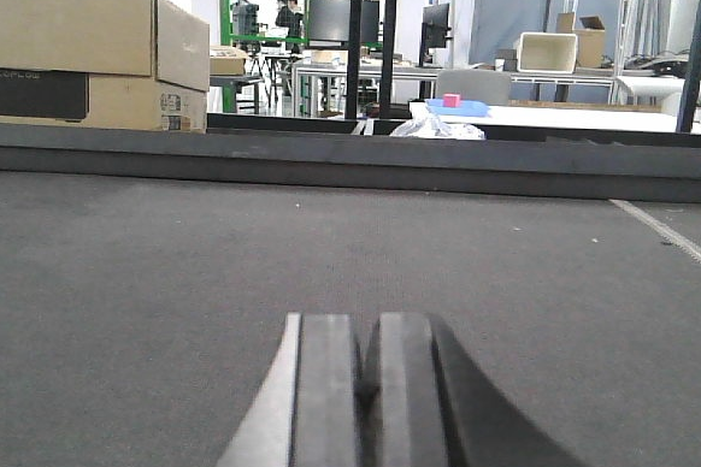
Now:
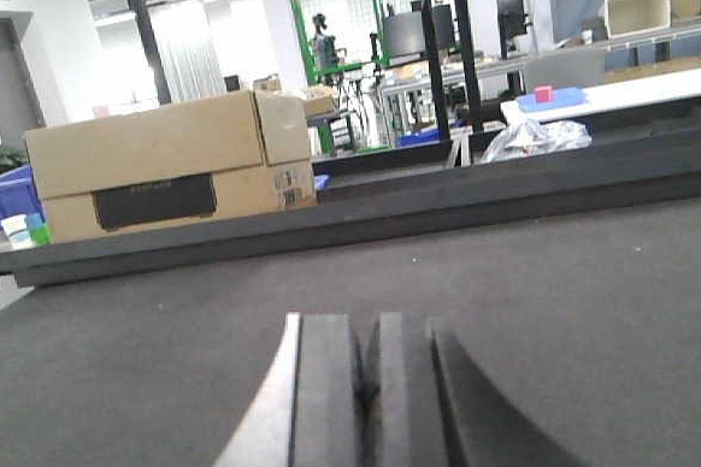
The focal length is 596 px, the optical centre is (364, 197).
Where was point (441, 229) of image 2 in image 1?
[330, 184]
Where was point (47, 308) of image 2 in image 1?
out of view
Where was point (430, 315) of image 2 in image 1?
[302, 253]
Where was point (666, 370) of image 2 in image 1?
[528, 327]
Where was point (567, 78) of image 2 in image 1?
[475, 95]
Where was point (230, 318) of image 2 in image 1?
[77, 225]
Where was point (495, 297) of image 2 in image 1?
[373, 248]
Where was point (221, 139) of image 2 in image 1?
[109, 38]
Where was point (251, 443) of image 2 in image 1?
on the gripper
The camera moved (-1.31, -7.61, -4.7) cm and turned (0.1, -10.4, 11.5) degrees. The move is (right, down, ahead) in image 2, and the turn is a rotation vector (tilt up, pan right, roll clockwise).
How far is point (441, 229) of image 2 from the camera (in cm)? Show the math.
Same point in image 1: (330, 184)
Lens distortion: small
Without the rotation = (330, 184) rotated by (-0.1, 10.4, -11.5) degrees = (436, 181)
Disparity in y = 181 - 229 = -48 px
Pixels from centre = 181 - 197 = -16 px
Depth = (focal length · move down - pixels from centre · move ahead) / disparity = (596 · (-7.61) - (-16) · (-4.7)) / (-48) = (-4535.56 - 75.2) / (-48) = -4610.76 / (-48) = 96.1 cm
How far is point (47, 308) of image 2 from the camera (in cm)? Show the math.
Same point in image 1: out of view, so can't triangulate
Estimated depth ≈ 102.1 cm
